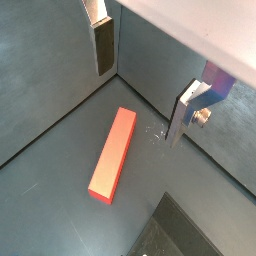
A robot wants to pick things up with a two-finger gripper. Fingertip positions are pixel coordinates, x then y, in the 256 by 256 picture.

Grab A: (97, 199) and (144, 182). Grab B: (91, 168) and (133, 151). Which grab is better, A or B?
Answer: B

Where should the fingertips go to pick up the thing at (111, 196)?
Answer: [[101, 147], [130, 159]]

